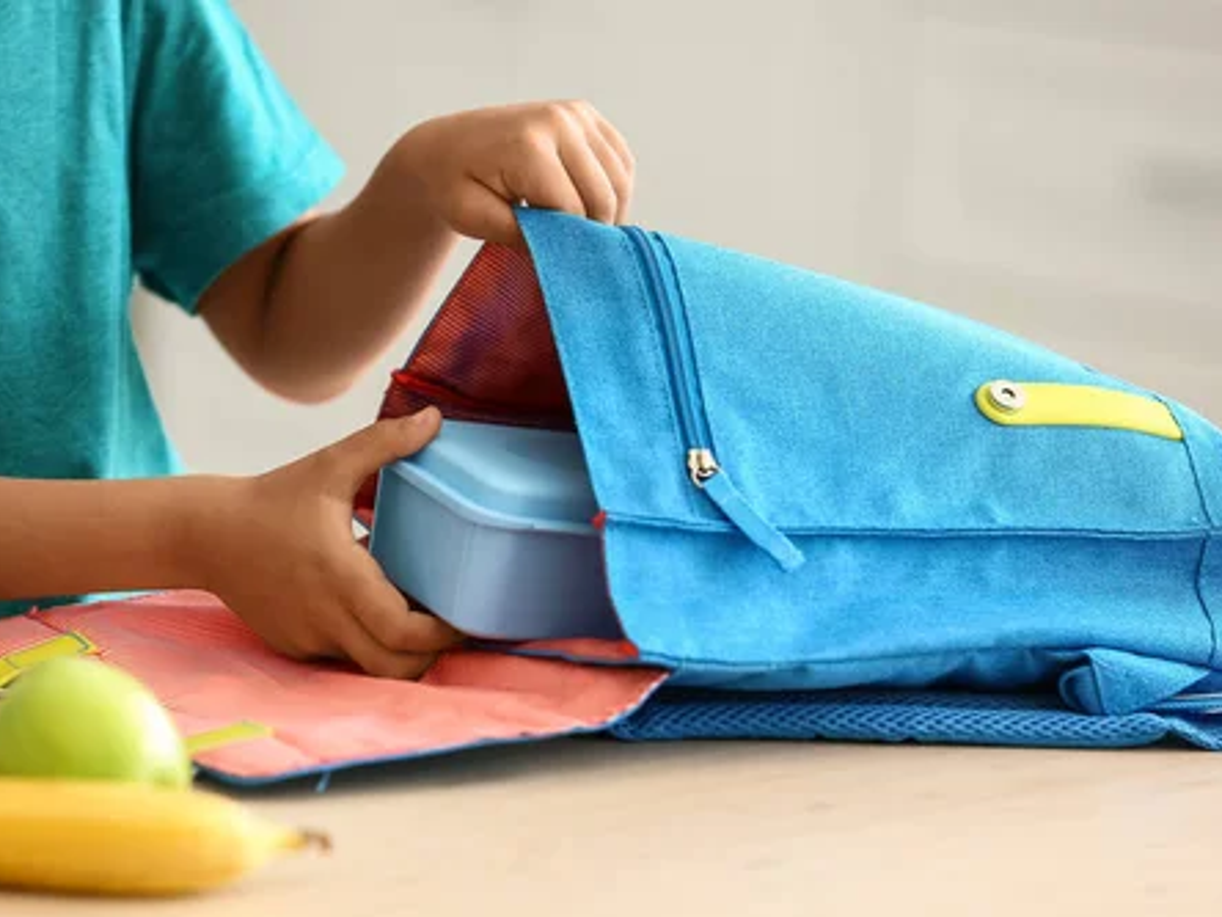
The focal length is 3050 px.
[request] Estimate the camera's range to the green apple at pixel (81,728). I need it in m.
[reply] around 1.064 meters
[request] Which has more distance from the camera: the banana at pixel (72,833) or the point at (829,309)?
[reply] the point at (829,309)
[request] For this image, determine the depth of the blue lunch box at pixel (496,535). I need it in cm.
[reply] around 131.6 centimeters
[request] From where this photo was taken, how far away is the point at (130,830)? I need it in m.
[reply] around 1.043 meters
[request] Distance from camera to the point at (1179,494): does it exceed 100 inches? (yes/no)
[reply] no
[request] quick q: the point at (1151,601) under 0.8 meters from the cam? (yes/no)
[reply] no
